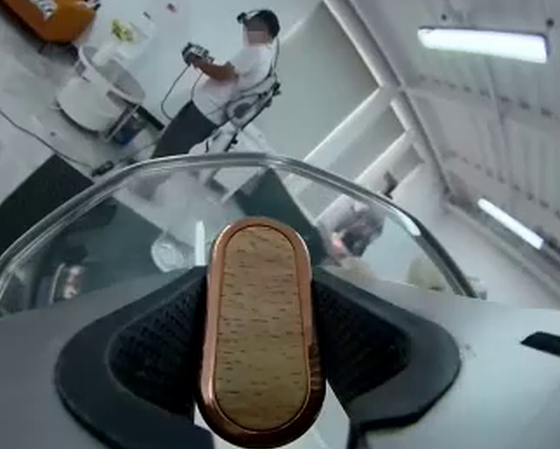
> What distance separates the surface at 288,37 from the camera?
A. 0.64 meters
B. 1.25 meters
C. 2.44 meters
C. 2.44 meters
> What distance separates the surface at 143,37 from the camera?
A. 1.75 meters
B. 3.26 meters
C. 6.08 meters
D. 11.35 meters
A. 1.75 meters
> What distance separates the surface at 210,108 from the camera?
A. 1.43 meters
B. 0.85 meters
A. 1.43 meters
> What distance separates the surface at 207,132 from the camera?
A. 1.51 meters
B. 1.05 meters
A. 1.51 meters
